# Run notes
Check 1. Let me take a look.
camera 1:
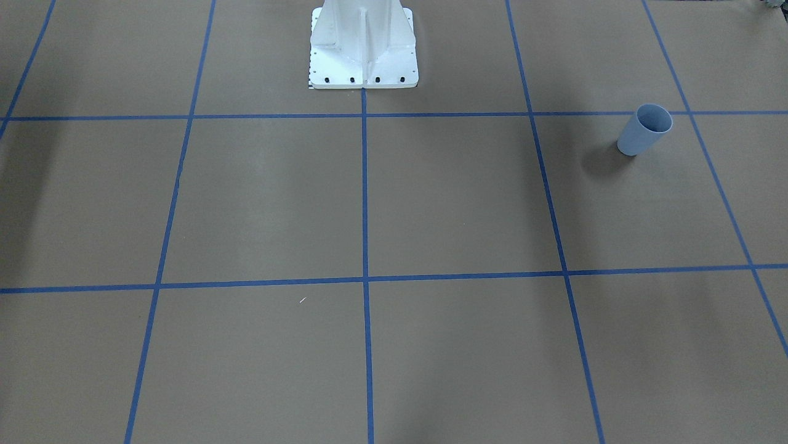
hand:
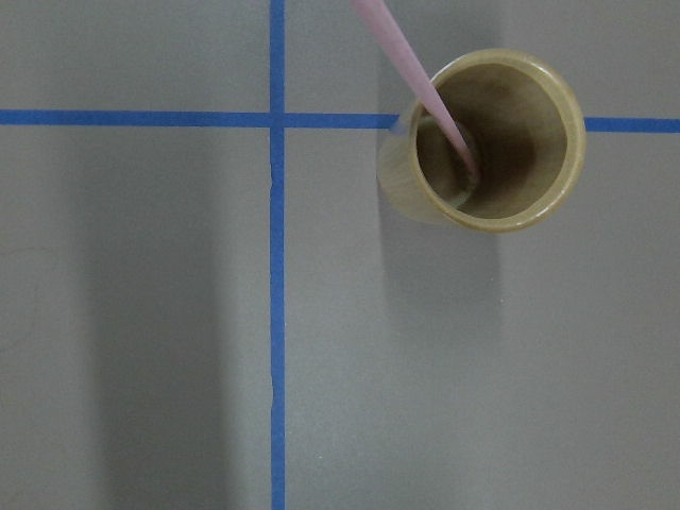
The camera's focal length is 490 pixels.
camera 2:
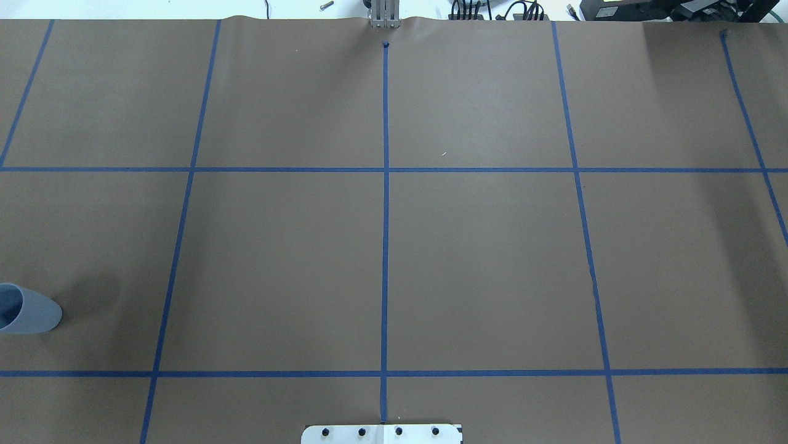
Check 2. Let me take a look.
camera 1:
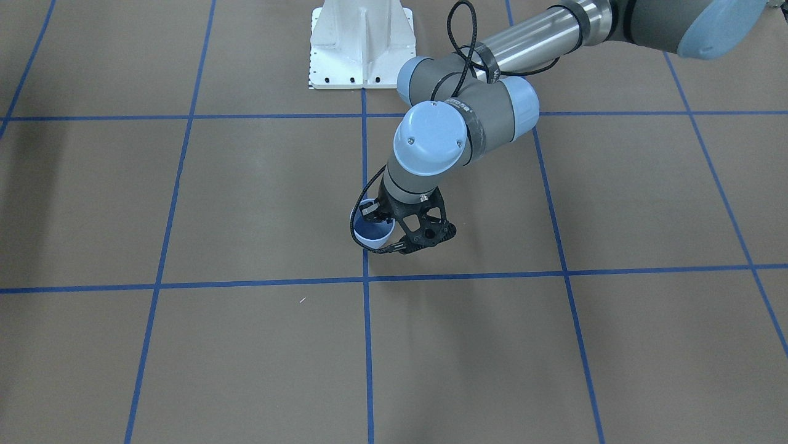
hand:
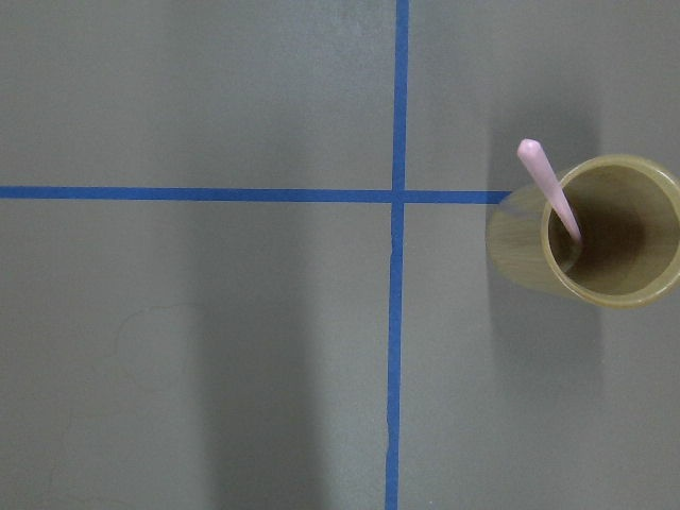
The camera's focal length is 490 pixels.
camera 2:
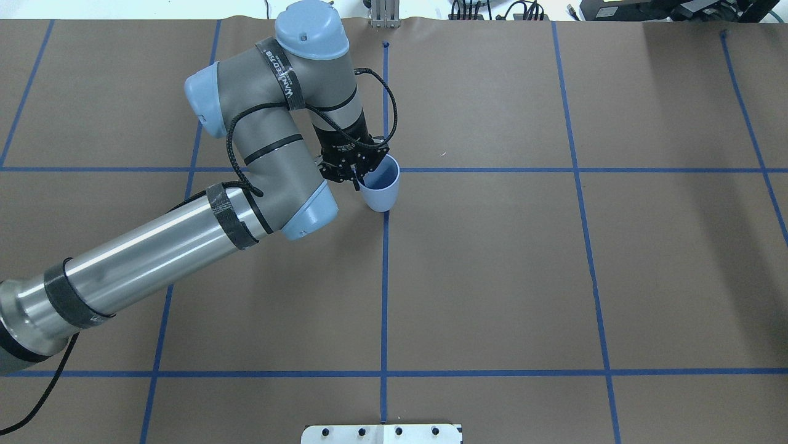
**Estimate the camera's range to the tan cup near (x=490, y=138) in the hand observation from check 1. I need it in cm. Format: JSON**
{"estimate_cm": 31.2}

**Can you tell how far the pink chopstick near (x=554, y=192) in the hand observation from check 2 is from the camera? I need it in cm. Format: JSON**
{"estimate_cm": 24.2}

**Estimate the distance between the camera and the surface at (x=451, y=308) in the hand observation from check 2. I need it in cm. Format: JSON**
{"estimate_cm": 38.8}

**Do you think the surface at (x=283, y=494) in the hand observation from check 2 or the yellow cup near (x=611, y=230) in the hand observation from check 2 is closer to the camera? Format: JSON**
{"estimate": "yellow cup near (x=611, y=230) in the hand observation from check 2"}

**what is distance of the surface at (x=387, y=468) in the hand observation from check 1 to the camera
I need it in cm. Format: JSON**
{"estimate_cm": 36.4}

